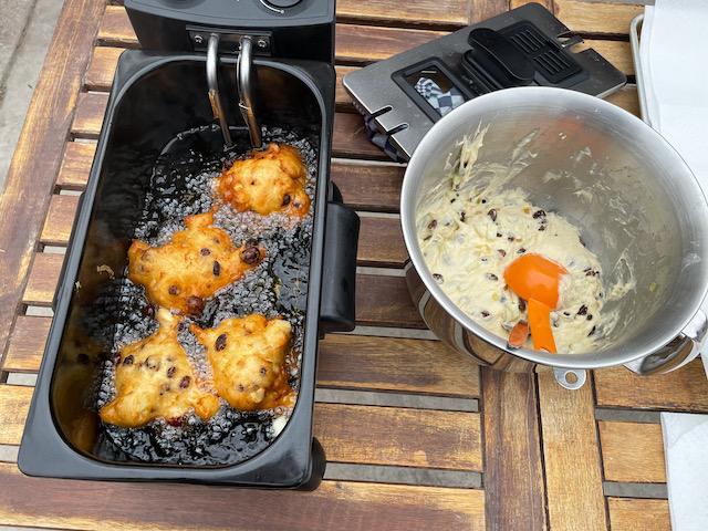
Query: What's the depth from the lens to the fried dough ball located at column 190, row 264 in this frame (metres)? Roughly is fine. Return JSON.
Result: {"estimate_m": 0.51}
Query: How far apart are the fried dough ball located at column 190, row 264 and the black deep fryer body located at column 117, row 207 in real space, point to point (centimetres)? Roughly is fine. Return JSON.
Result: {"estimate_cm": 7}
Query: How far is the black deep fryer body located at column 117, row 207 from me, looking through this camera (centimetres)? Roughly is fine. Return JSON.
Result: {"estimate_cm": 51}
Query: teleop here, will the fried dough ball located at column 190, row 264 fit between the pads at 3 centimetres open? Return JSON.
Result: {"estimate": false}
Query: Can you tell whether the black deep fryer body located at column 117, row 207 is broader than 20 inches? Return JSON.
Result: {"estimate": false}
